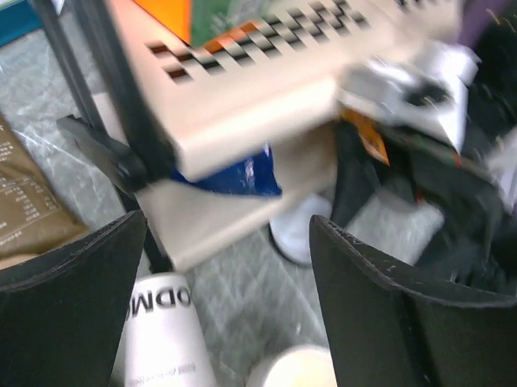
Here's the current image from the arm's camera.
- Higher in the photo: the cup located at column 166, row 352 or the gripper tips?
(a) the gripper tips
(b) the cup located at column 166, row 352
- a
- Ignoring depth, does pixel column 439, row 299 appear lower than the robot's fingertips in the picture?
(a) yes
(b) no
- a
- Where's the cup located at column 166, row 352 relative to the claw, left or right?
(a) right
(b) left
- b
